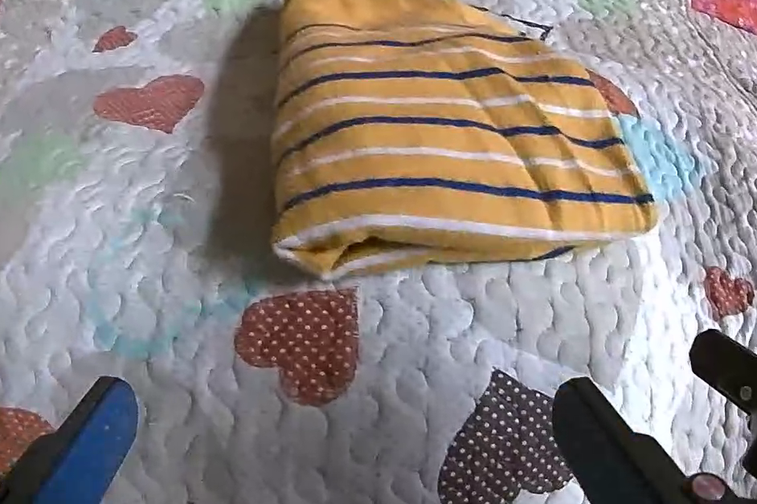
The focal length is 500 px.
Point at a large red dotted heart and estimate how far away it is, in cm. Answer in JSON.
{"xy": [306, 335], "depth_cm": 23.3}
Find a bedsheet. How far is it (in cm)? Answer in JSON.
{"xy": [333, 441], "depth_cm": 21.5}
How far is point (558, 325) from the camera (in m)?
0.240
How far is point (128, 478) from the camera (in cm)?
20.4
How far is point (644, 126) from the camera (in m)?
0.359
